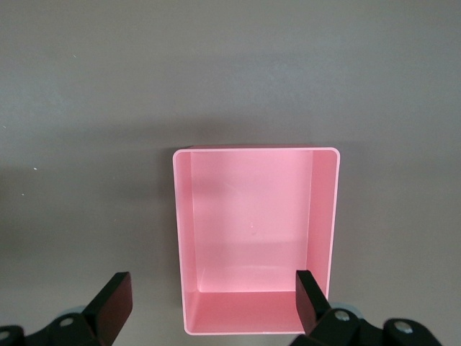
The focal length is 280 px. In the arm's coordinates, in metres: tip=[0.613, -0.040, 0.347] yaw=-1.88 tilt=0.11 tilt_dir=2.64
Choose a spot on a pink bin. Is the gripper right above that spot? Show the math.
Pink bin: at (324, 216)
Where the gripper would land: (228, 163)
Gap right in the picture ≈ 0.158 m
Gap up in the picture ≈ -0.077 m
Picture right, in the arm's axes = (cos(yaw), sin(yaw)) = (cos(-1.88), sin(-1.88)) = (-0.304, -0.953)
Picture up, in the arm's axes = (-sin(yaw), cos(yaw)) = (0.953, -0.304)
Move = gap right × picture right + gap up × picture up = 0.158 × (-0.304, -0.953) + (-0.077) × (0.953, -0.304) = (-0.121, -0.127) m
Goal = tip + move = (0.613, -0.040) + (-0.121, -0.127) = (0.492, -0.167) m
Length of the move = √((-0.121)² + (-0.127)²) = 0.175 m
Lined up (within 0.02 m)? 0.175 ≥ 0.02, so no
